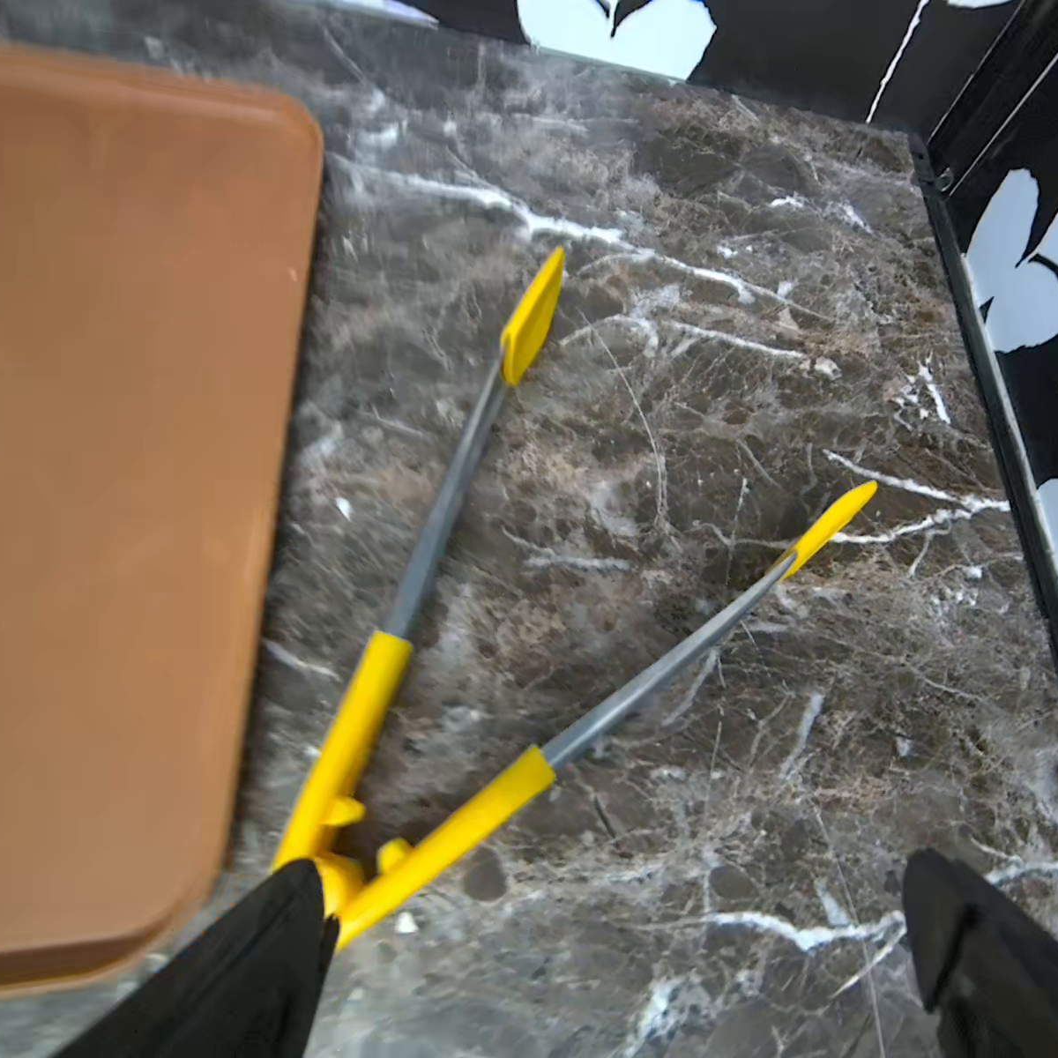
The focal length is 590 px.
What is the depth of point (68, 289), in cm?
26.3
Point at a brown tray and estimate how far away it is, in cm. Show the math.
Position in the image: (46, 222)
Opposite edges: (50, 54), (50, 981)
Apparent span = 981 − 54 = 927 px
Real span ≈ 39.5 cm
Distance from the camera = focal length × real span ÷ apparent span = 590 × 39.5 ÷ 927 = 25.1 cm
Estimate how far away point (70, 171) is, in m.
0.28
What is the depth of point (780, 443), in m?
0.33
